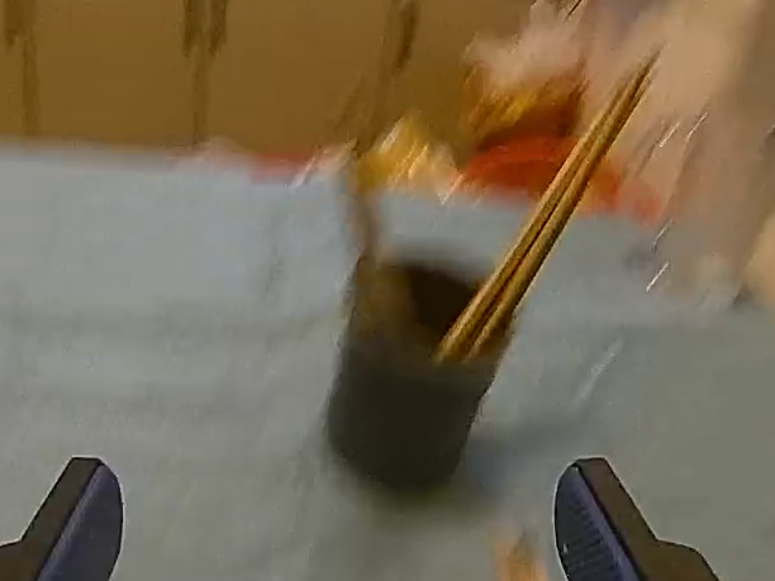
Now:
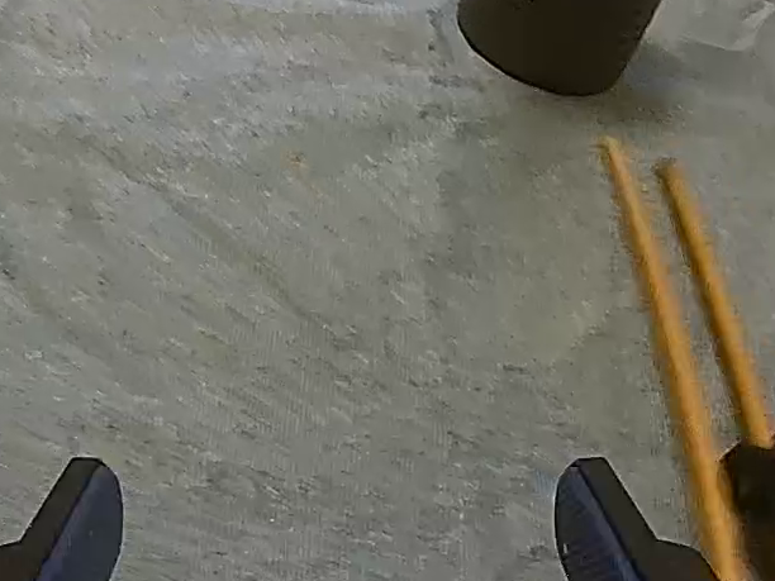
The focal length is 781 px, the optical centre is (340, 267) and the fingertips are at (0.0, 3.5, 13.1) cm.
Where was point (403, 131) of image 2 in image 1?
[274, 552]
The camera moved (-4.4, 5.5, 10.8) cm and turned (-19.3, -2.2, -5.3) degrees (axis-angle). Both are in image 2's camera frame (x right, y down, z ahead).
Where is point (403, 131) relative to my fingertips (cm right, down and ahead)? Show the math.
Match in image 1: (274, 552)
Lens distortion: too large to triangulate
Depth by eye ~ 26.0 cm
Right of the camera = (x - centre x) * depth / focal length = (403 - 340) * 26.0 / 781 = 2.1 cm
Down from the camera = (y - centre y) * depth / focal length = (131 - 267) * 26.0 / 781 = -4.5 cm
From the fingertips = (right, down, depth) - fingertips = (2.1, -4.5, 26.0) - (0.0, 3.5, 13.1) = (2.1, -8.0, 12.9) cm
Is that point where the fingertips would close? no
